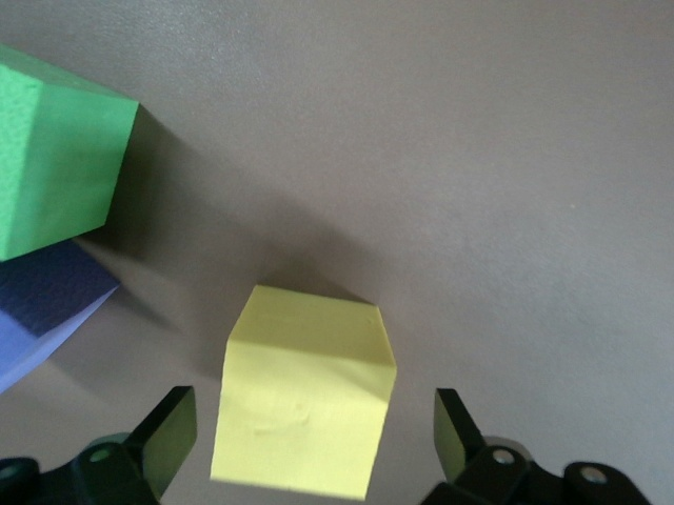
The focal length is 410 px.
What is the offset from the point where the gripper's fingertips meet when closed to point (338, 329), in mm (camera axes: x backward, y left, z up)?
(-7, -10, 32)

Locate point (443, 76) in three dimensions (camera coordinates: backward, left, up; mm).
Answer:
(-177, -45, 79)

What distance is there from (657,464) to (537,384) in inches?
3.67

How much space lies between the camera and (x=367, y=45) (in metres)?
0.174

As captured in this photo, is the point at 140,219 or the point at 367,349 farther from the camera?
the point at 140,219

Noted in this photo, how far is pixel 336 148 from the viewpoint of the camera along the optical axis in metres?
0.184

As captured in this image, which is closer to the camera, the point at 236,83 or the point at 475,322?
the point at 236,83

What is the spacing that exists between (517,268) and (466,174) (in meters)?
0.055

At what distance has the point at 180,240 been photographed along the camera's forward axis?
0.637 feet

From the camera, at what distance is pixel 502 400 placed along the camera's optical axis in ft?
0.725

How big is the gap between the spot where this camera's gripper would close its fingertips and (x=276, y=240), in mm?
79

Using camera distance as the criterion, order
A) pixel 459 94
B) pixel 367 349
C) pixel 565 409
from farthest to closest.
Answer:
pixel 565 409, pixel 459 94, pixel 367 349

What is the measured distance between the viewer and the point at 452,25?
17.2cm

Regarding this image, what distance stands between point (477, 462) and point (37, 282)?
170 mm

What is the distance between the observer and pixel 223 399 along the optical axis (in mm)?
148

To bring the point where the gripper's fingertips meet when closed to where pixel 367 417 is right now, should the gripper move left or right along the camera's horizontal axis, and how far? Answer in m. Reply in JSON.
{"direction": "right", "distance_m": 0.020}

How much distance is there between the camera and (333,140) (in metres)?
0.184

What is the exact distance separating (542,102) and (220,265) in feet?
0.546

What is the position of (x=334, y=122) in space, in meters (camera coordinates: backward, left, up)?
(-0.181, 0.003, 0.060)

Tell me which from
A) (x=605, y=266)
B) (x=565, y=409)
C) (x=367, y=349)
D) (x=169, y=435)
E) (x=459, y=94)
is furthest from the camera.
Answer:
(x=565, y=409)

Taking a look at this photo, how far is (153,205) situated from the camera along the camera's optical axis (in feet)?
0.622

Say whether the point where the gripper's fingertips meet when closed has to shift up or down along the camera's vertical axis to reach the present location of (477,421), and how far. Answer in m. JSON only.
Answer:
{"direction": "down", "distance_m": 0.029}

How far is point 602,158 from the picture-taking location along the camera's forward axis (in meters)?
0.188

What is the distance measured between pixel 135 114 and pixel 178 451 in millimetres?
141

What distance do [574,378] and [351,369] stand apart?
5.64 inches

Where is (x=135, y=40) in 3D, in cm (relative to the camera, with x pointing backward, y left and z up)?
(-17.1, 8.7, 9.2)
